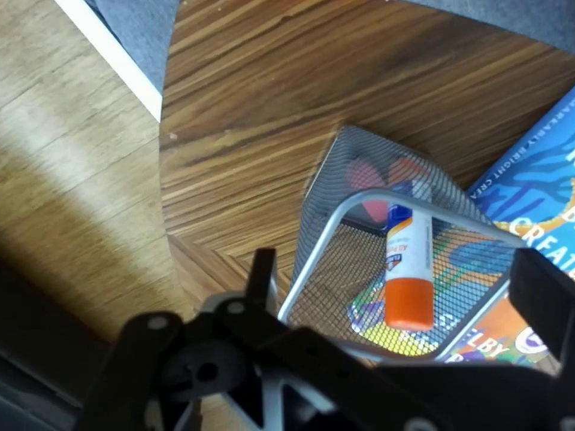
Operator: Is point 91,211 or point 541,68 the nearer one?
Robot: Point 541,68 sits closer.
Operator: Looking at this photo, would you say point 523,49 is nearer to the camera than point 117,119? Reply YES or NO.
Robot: YES
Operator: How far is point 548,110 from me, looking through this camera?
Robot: It's 27.0 cm away.
